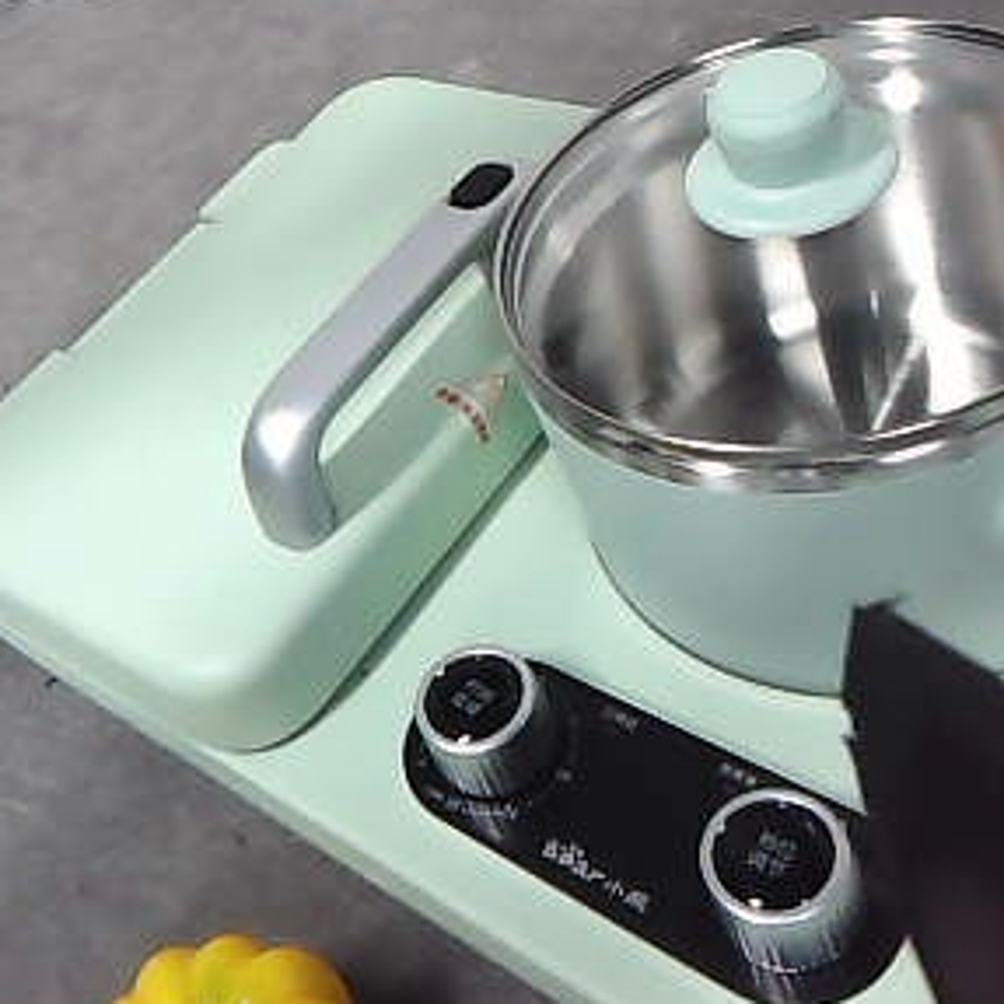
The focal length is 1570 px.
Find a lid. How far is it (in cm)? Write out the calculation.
Position in the image: (848, 246)
Opposite edges: (779, 38), (888, 465)
Apparent size = sqrt((888 - 779)^2 + (465 - 38)^2) = 441 px
Actual size ≈ 10.2 cm
Depth = focal length * actual size / apparent size = 1570 * 10.2 / 441 = 36.3 cm
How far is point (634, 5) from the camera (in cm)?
75.4
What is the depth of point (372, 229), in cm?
54.3
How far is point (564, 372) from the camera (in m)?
0.40
